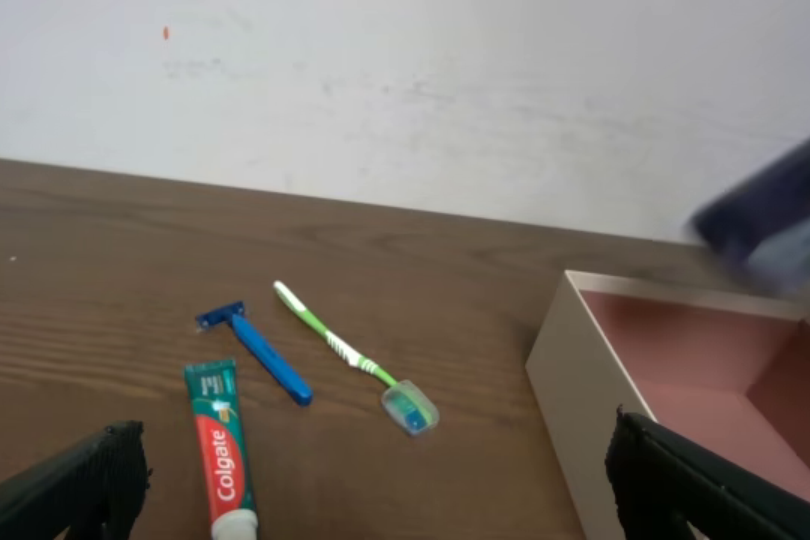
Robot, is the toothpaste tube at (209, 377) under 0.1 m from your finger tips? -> No
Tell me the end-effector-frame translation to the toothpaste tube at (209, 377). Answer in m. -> It's 0.104 m to the left, 0.131 m down and 0.185 m forward in the gripper's frame.
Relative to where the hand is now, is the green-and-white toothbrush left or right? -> Confirmed: right.
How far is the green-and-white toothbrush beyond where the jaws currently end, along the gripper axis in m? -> Roughly 0.177 m.
